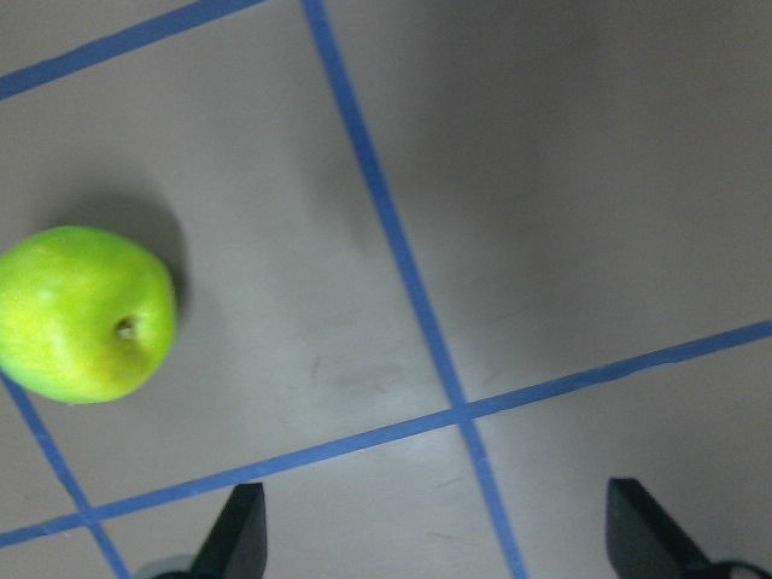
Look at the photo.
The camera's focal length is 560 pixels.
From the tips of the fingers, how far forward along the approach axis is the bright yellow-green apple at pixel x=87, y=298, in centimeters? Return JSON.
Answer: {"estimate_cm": 9.0}
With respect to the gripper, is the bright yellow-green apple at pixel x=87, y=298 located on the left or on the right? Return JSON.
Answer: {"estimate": "left"}
